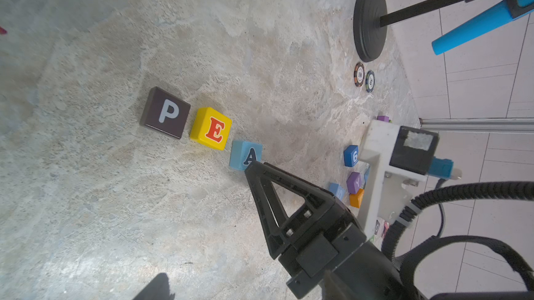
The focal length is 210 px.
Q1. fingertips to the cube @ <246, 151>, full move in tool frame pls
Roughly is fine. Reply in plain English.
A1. The cube @ <246, 151> is 0cm to the left, 0cm up and 13cm forward.

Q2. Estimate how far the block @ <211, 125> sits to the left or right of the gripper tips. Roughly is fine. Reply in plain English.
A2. Estimate: 3cm to the left.

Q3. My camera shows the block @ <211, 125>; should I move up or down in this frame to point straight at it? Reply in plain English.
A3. Up, in its own frame.

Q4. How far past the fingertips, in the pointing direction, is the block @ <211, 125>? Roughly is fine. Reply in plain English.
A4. About 11cm.

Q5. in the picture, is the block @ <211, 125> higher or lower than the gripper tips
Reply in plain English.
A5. The block @ <211, 125> is higher in the picture.

